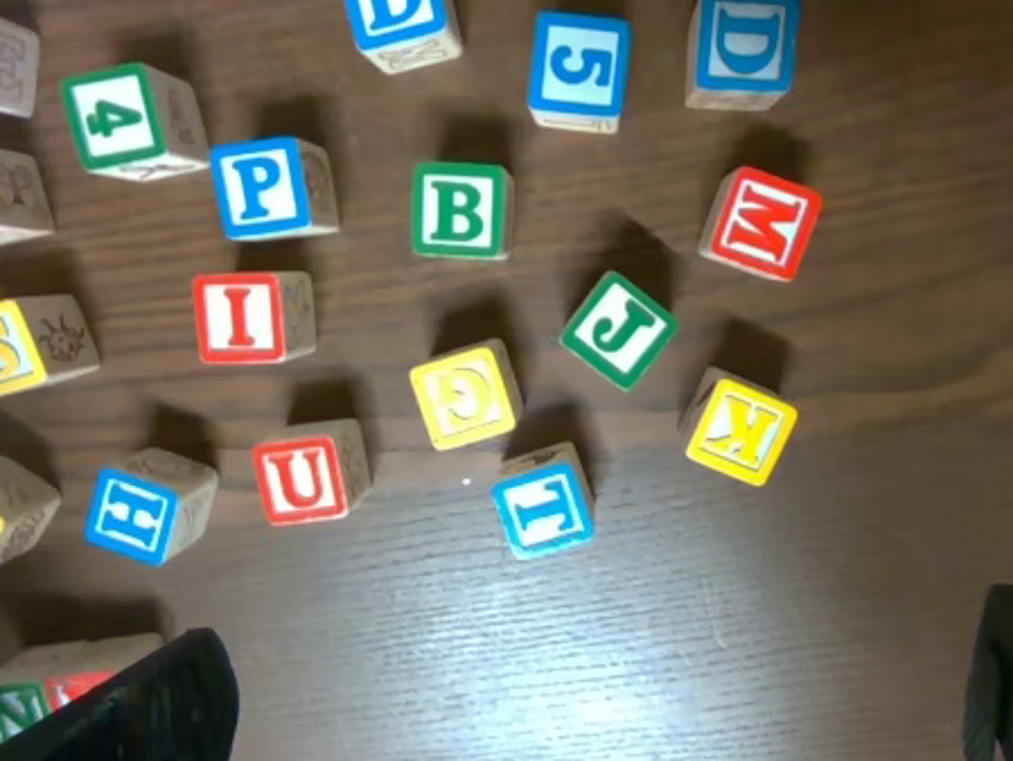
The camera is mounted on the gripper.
how wide the yellow block at pixel (x=750, y=418) is? Reply in plain English.

For the yellow block at pixel (x=750, y=418), the width is 3.0 cm.

how far the yellow block at pixel (x=750, y=418) from the green-faced cube at pixel (x=131, y=111)
Reply in plain English.

The distance from the yellow block at pixel (x=750, y=418) to the green-faced cube at pixel (x=131, y=111) is 23.0 cm.

